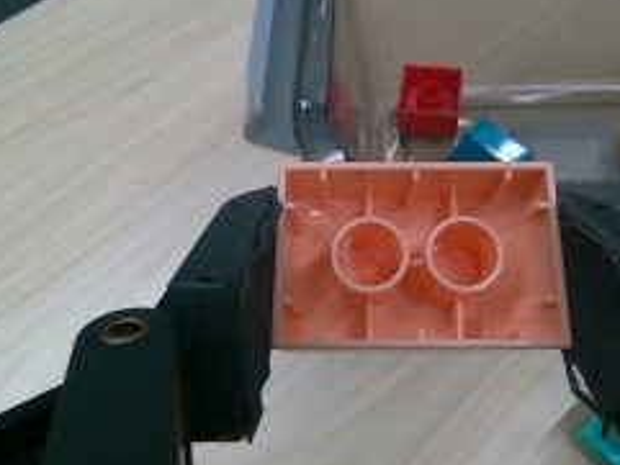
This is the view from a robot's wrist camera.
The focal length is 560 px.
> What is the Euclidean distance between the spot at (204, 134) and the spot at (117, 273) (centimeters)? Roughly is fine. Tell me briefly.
approx 9 centimeters
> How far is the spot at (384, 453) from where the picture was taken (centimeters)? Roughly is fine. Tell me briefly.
Roughly 24 centimeters.
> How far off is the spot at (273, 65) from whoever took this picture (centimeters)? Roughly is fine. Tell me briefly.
Its depth is about 18 centimeters.
